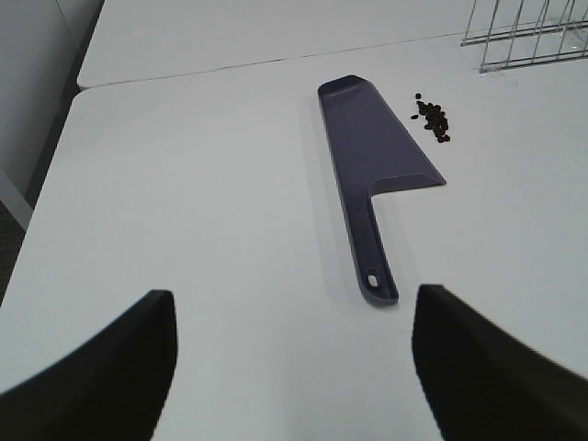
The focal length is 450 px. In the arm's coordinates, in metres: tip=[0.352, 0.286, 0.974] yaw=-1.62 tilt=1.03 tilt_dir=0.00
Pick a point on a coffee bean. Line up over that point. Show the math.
Coffee bean: at (432, 119)
Spot straight below the gripper: below the picture
Error right in the picture ~ 0.146 m
Error up in the picture ~ 0.344 m
Picture right, in the arm's axes = (cos(yaw), sin(yaw)) = (cos(-1.62), sin(-1.62)) = (-0.049, -0.999)
Picture up, in the arm's axes = (-sin(yaw), cos(yaw)) = (0.999, -0.049)
Move = error right * picture right + error up * picture up = 0.146 * (-0.049, -0.999) + 0.344 * (0.999, -0.049) = (0.337, -0.163) m
New position = tip + move = (0.352, 0.286) + (0.337, -0.163) = (0.689, 0.123) m
Distance to move = sqrt(0.337**2 + (-0.163)**2) = 0.374 m
Lined up before the move (within 0.02 m)? 0.374 >= 0.02, so no
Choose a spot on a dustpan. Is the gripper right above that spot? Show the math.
Dustpan: at (367, 155)
Spot straight below the gripper: below the picture
Error right in the picture ~ 0.069 m
Error up in the picture ~ 0.291 m
Picture right, in the arm's axes = (cos(yaw), sin(yaw)) = (cos(-1.62), sin(-1.62)) = (-0.049, -0.999)
Picture up, in the arm's axes = (-sin(yaw), cos(yaw)) = (0.999, -0.049)
Move = error right * picture right + error up * picture up = 0.069 * (-0.049, -0.999) + 0.291 * (0.999, -0.049) = (0.287, -0.083) m
New position = tip + move = (0.352, 0.286) + (0.287, -0.083) = (0.639, 0.203) m
Distance to move = sqrt(0.287**2 + (-0.083)**2) = 0.299 m
Lined up (within 0.02 m)? 0.299 >= 0.02, so no
